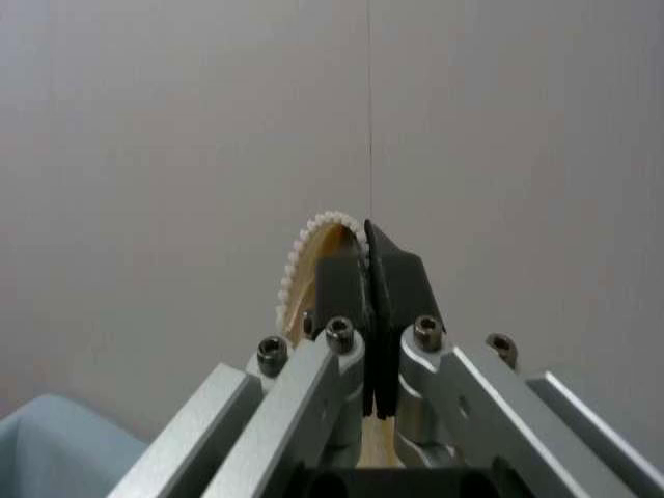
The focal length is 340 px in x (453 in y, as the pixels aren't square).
What's the as-the-crow-flies distance from the spot at pixel 312,55 to the spot at pixel 478,101?
a: 301 millimetres
b: 579 millimetres
a
How far is the spot at pixel 504,72 from where the picture was taken?
a: 718 millimetres
b: 486 millimetres
c: 1060 millimetres
d: 329 millimetres
b
Can you tell how far the spot at pixel 224,48 is from the camera?
a: 2002 millimetres
b: 1422 millimetres
c: 717 millimetres
d: 1010 millimetres
c
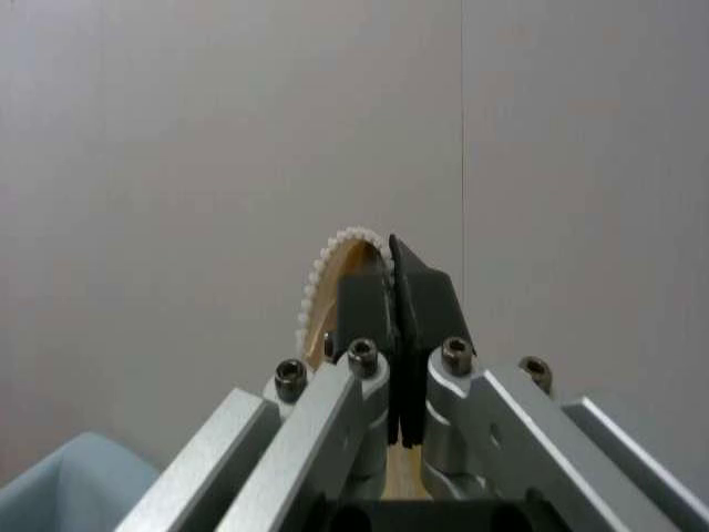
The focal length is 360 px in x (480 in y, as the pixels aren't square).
What's the as-the-crow-flies distance from the spot at pixel 544,99 to the spot at pixel 530,119?
25 millimetres
How far is the spot at pixel 483,124 from where the picture was taken?
a: 519 millimetres
b: 862 millimetres
c: 312 millimetres
a
Can you tell how far the spot at pixel 530,119 is from the camera?
a: 1065 millimetres
b: 487 millimetres
b
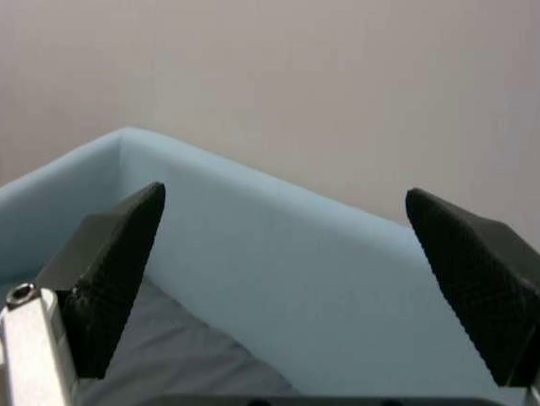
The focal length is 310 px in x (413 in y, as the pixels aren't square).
What's the as-the-crow-flies distance from the spot at pixel 31,25 to the spot at pixel 74,61?
a: 344 millimetres
b: 651 millimetres
c: 182 millimetres
a
How far is the spot at pixel 446,392 from where the picture was taken?
a: 672 millimetres
b: 416 millimetres
a
Can you tell how far the spot at pixel 42,205 is from the camera?
a: 989 millimetres
b: 614 millimetres
c: 381 millimetres
a
